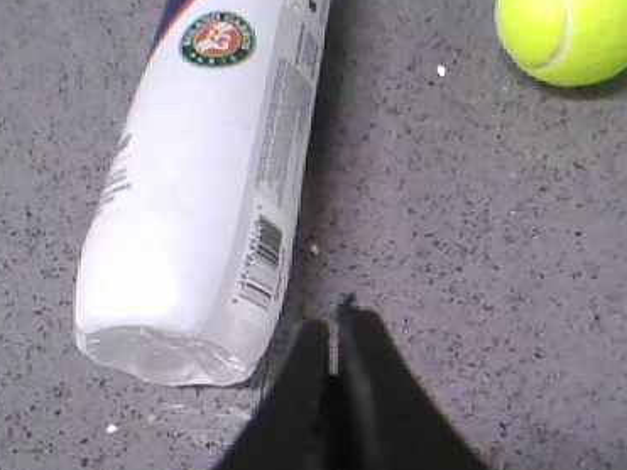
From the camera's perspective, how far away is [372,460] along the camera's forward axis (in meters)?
0.082

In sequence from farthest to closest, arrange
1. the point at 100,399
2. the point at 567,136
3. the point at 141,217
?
1. the point at 567,136
2. the point at 100,399
3. the point at 141,217

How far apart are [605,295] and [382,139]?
113 millimetres

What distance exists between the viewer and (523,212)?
0.332m

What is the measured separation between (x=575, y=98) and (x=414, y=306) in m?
0.122

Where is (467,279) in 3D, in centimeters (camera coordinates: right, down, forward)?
(5.9, 1.7, 32.1)

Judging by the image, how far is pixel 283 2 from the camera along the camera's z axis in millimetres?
319

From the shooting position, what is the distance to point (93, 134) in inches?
15.22

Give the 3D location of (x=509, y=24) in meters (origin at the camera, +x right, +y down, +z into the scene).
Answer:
(0.081, -0.087, 0.333)

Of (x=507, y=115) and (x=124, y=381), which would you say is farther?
(x=507, y=115)

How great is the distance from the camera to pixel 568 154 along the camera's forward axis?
1.125 feet

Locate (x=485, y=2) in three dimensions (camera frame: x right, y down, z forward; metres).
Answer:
(0.084, -0.113, 0.394)

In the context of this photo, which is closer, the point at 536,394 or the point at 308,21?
the point at 536,394

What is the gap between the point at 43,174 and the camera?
0.378 meters

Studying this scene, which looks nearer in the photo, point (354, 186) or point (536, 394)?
point (536, 394)

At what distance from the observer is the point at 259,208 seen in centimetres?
27.9

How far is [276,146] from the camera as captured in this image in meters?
0.294

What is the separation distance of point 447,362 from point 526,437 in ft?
0.120

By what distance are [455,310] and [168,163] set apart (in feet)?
0.396

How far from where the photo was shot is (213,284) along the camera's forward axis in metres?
0.264

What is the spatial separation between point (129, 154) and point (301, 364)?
0.671ft

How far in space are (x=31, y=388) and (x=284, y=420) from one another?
26.1 centimetres

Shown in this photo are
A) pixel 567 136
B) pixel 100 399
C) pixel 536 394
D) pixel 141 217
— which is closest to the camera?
pixel 141 217
